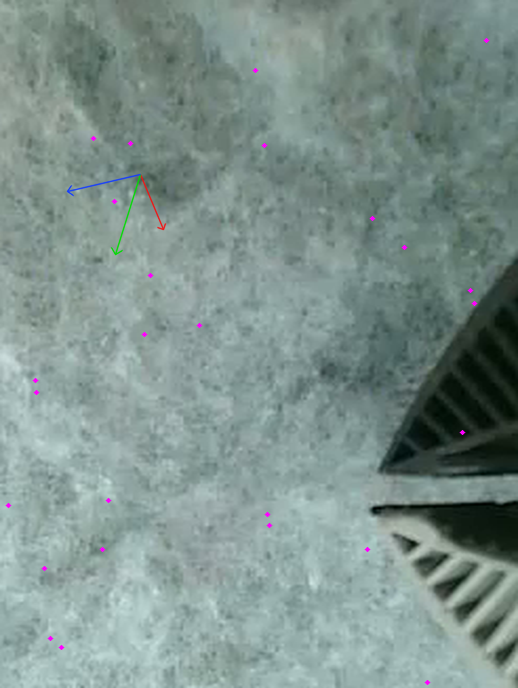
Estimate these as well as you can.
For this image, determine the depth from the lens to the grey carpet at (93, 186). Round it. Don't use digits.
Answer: Nineteen centimetres
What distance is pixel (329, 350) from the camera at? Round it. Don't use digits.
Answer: Eighteen centimetres
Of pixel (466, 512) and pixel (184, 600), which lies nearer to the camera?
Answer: Pixel (466, 512)
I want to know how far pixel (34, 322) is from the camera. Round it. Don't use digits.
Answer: Twenty centimetres
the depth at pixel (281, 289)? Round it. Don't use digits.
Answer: Eighteen centimetres
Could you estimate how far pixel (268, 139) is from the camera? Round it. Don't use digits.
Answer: Eighteen centimetres
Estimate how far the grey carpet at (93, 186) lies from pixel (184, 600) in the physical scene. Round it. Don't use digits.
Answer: Nine centimetres
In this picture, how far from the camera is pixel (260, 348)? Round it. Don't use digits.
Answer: Eighteen centimetres
